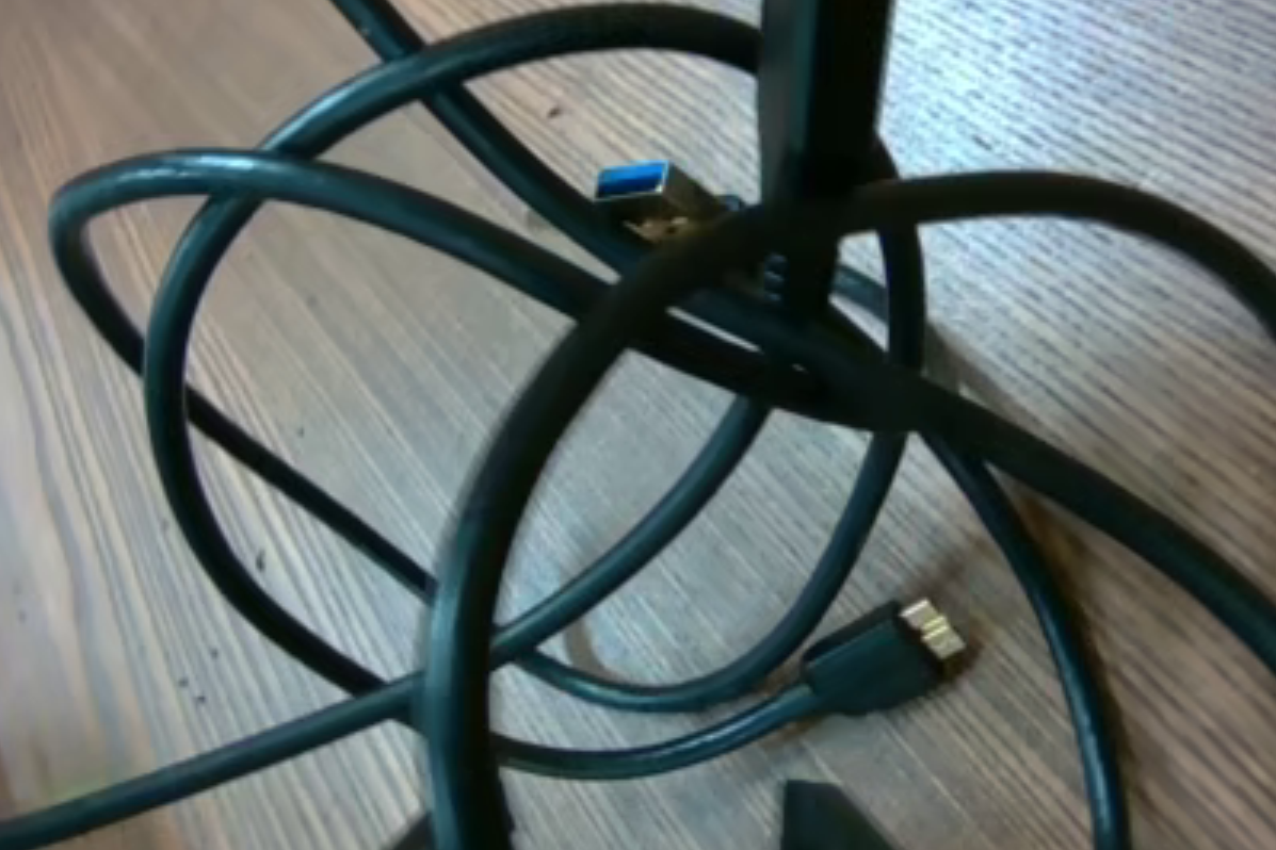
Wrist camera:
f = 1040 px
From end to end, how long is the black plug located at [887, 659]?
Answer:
~2.6 centimetres
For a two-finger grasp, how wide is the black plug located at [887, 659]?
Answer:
~1.6 centimetres
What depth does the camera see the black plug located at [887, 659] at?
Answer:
~17.8 centimetres
